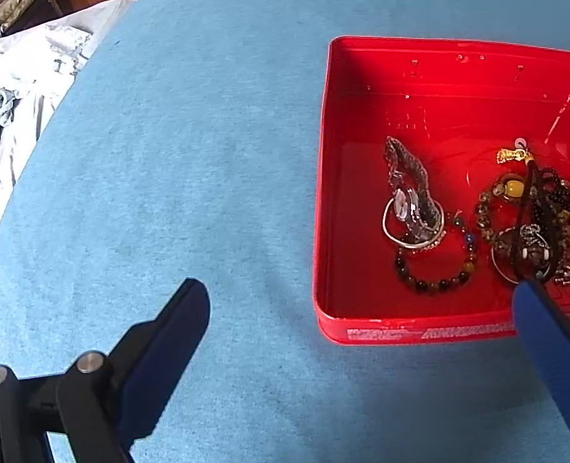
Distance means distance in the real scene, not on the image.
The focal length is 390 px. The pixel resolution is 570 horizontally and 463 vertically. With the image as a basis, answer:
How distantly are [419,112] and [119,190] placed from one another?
27.5 cm

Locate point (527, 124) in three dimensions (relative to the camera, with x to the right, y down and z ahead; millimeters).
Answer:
(217, -94, 293)

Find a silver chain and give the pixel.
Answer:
(538, 225)

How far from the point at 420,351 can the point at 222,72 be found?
320mm

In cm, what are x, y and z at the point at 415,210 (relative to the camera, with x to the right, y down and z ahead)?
(8.7, -1.4, 25.1)

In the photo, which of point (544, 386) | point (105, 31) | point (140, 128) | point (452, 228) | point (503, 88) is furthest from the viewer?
point (105, 31)

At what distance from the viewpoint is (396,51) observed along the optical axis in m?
0.28

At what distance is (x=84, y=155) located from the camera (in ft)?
1.17

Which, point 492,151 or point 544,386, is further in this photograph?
point 492,151

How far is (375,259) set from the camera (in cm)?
25.9

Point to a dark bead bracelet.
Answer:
[438,269]

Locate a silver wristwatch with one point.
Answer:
(411, 187)

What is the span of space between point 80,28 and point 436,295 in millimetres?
1384

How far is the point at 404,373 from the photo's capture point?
0.725ft

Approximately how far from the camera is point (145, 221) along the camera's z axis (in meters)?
0.30

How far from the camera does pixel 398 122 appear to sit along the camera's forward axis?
31.4cm

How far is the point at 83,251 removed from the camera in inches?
11.76

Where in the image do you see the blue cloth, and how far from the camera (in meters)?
(210,119), 0.347 meters

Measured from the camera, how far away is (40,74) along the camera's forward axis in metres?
0.97

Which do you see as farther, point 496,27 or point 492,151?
point 496,27

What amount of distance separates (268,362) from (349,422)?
0.205 ft
